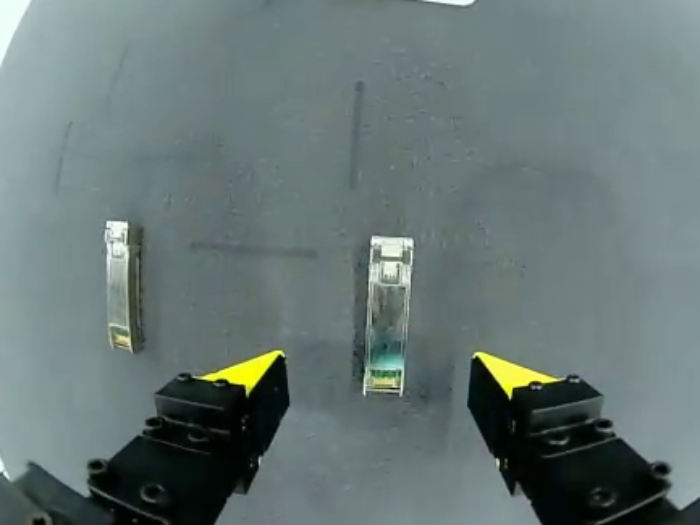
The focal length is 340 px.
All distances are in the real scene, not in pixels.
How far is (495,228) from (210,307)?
0.113 metres

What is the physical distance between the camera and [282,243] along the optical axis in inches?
4.87

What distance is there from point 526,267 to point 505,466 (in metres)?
0.074

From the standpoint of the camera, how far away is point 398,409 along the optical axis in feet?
0.396

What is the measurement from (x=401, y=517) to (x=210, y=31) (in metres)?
0.241

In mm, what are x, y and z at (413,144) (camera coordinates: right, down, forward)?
(23, -44, 120)

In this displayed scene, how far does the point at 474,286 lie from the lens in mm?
119

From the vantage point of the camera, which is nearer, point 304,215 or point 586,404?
point 586,404

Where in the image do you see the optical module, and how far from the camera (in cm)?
[387,307], 11.6 cm

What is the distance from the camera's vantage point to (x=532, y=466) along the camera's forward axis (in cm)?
5.9

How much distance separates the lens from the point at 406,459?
0.120 meters

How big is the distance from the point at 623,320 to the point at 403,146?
0.123 meters

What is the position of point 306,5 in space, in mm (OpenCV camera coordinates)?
(-24, -116, 122)

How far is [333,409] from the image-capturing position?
0.402ft

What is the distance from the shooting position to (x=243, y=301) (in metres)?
0.125

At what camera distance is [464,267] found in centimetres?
11.9

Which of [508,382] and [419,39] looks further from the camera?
[419,39]
